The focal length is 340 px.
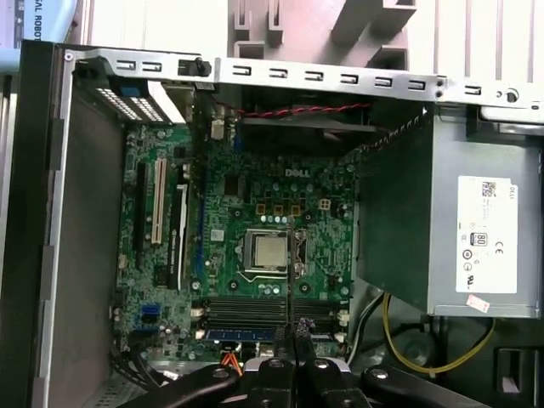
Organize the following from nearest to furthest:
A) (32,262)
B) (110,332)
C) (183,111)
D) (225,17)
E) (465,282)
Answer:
(32,262) < (465,282) < (183,111) < (110,332) < (225,17)

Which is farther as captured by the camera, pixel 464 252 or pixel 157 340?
pixel 157 340

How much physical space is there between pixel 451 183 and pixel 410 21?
0.266 m

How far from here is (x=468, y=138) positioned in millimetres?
226

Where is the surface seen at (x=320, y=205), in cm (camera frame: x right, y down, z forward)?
(5.3, -0.4, 35.7)

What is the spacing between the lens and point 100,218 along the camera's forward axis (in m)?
0.305

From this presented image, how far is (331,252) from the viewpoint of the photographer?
1.184ft

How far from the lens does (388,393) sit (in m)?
0.096

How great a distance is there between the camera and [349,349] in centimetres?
35.6

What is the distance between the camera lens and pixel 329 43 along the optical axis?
378 mm

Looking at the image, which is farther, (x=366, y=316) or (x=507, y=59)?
(x=507, y=59)

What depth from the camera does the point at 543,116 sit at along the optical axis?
0.714 feet

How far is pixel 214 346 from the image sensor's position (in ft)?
1.135

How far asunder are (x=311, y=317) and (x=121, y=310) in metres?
0.195

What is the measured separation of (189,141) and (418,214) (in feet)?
0.774

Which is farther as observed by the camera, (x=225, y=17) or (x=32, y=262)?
(x=225, y=17)

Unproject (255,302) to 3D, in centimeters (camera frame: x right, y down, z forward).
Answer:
(-1.6, 9.7, 35.1)

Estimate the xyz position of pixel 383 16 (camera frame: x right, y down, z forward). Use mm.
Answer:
(122, -208, 362)

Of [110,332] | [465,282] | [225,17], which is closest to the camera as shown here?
[465,282]

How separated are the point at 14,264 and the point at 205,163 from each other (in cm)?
19.4

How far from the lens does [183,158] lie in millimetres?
353

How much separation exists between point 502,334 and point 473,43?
328 millimetres

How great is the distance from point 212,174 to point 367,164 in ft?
0.533
